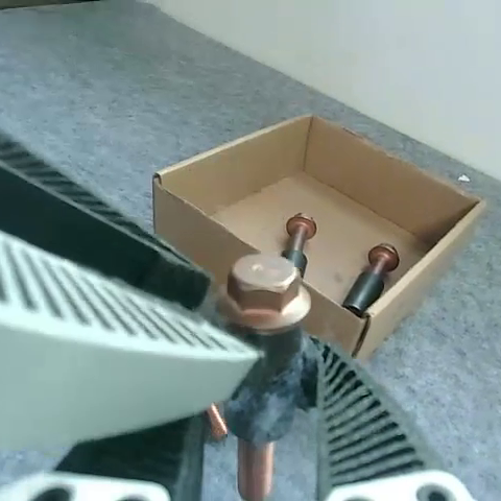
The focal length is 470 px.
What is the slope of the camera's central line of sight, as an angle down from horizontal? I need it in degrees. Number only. 41
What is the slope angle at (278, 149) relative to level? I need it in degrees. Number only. 88
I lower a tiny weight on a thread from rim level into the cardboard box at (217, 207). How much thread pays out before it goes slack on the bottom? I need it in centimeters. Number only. 4.8
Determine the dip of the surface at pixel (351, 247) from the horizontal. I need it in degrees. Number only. 1
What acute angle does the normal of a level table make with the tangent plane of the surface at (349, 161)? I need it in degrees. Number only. 3
